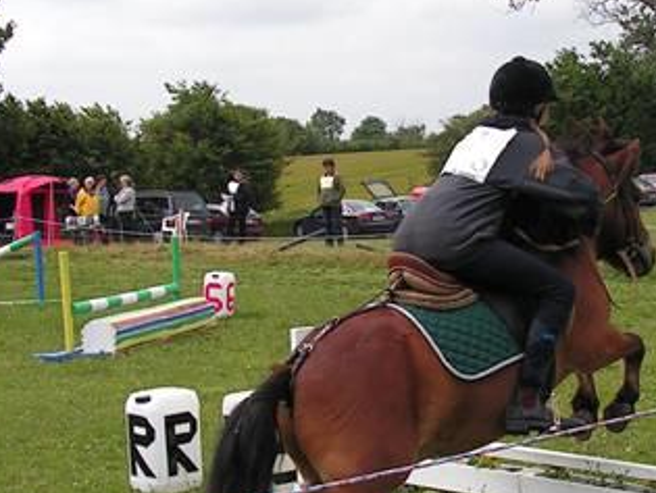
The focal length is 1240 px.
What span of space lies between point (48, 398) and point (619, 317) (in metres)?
6.50

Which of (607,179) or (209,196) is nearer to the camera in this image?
(607,179)

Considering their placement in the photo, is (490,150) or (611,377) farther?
(611,377)

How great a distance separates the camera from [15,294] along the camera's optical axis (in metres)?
19.6

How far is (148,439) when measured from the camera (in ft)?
24.2

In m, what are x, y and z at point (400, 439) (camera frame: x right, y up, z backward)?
(0.29, -0.78, -4.94)

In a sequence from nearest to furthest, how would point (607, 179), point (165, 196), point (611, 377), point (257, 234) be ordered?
point (607, 179)
point (611, 377)
point (257, 234)
point (165, 196)

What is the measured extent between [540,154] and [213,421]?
17.1ft

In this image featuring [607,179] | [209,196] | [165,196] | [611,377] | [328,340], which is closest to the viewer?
[328,340]

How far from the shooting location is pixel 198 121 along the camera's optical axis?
55.9m

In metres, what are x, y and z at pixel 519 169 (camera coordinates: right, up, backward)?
(0.82, 0.33, -5.26)

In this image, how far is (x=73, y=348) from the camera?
13624mm

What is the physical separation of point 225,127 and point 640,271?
49958 millimetres

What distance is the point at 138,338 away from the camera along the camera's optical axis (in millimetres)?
13636

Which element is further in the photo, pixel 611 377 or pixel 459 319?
pixel 611 377

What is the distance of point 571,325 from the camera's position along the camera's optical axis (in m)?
5.60

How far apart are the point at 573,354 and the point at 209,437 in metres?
4.35

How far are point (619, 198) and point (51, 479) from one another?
4.11 m

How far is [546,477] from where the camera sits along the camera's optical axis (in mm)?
5939

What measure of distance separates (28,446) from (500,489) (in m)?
4.30

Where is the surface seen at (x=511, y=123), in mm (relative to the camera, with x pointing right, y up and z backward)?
(808, 540, -5445)

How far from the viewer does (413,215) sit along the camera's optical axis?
537cm

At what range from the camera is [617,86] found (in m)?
53.6
